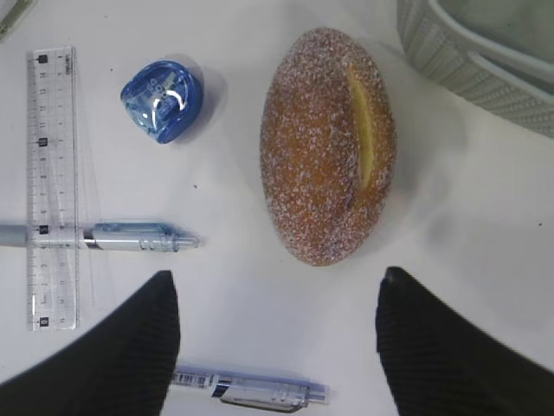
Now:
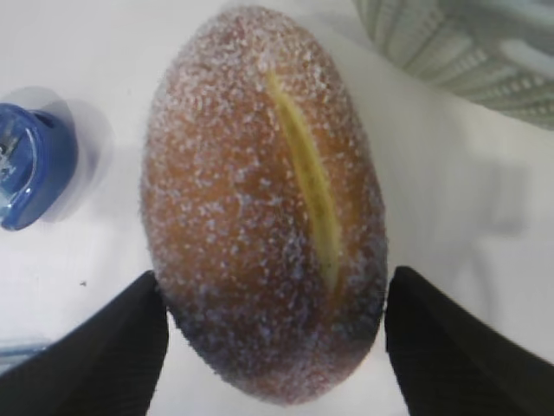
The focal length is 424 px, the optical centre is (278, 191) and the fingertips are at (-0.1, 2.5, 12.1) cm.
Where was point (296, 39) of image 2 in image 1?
[362, 52]
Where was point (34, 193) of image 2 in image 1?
[179, 121]
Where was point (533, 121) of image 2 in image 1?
[486, 107]
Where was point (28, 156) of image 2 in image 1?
[180, 96]
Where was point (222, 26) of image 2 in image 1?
[319, 36]
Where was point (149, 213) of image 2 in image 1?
[275, 130]
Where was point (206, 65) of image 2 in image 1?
[316, 56]
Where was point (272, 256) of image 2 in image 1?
[342, 161]
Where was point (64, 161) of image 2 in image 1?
[198, 105]
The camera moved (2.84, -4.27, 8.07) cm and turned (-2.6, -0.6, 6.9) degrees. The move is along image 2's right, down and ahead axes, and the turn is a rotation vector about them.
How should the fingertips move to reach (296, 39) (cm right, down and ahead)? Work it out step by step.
Same point in image 1: (362, 52)
Lens distortion: small
With the camera's turn undone = (362, 52) rotated by (2.6, 0.6, -6.9) degrees = (349, 21)
Disparity in x = 349 − 296 = 53 px
Pixels from centre = 349 − 278 = 71 px
Depth = (focal length × move right − pixels from centre × move ahead) ÷ disparity = (424 × 2.84 − 71 × 8.07) ÷ 53 = (1204.16 − 572.97) ÷ 53 = 631.19 ÷ 53 = 11.9 cm
Right of the camera = (x − centre x) × depth ÷ focal length = (296 − 278) × 11.9 ÷ 424 = 0.5 cm
Down from the camera = (y − centre y) × depth ÷ focal length = (39 − 191) × 11.9 ÷ 424 = -4.3 cm
From the fingertips = (right, down, depth) − fingertips = (0.5, -4.3, 11.9) − (-0.1, 2.5, 12.1) = (0.6, -6.8, -0.2) cm
Between the fingers? no
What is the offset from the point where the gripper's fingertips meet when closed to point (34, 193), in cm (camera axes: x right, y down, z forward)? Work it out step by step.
Same point in image 1: (179, 121)
Lens distortion: small
With the camera's turn undone = (179, 121) rotated by (2.6, 0.6, -6.9) degrees = (174, 114)
Disparity in x = 174 − 34 = 140 px
Pixels from centre = 174 − 278 = -104 px
Depth = (focal length × move right − pixels from centre × move ahead) ÷ disparity = (424 × 2.84 − (-104) × 8.07) ÷ 140 = (1204.16 − (-839.28)) ÷ 140 = 2043.44 ÷ 140 = 14.6 cm
Right of the camera = (x − centre x) × depth ÷ focal length = (34 − 278) × 14.6 ÷ 424 = -8.4 cm
Down from the camera = (y − centre y) × depth ÷ focal length = (193 − 191) × 14.6 ÷ 424 = 0.1 cm
From the fingertips = (right, down, depth) − fingertips = (-8.4, 0.1, 14.6) − (-0.1, 2.5, 12.1) = (-8.3, -2.4, 2.5) cm
Between the fingers? no
